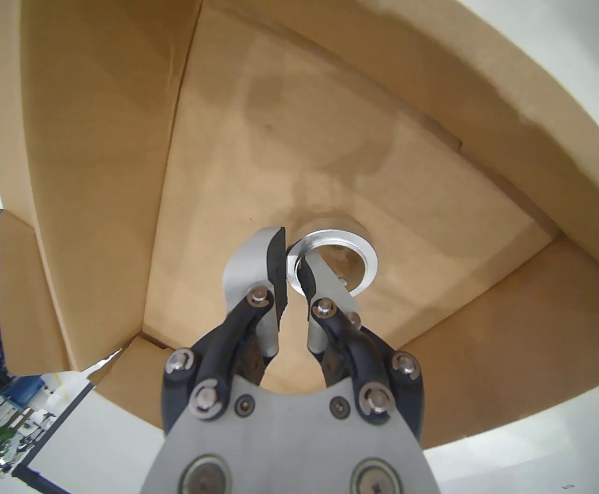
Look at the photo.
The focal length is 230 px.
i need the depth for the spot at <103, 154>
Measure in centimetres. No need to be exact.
10 cm

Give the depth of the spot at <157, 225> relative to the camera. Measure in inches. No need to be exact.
6 in

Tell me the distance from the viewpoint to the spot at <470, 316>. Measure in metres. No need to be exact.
0.13 m

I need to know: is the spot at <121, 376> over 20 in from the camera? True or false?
false

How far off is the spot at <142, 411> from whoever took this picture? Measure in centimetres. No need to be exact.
21 cm

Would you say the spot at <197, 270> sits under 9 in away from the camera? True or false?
true

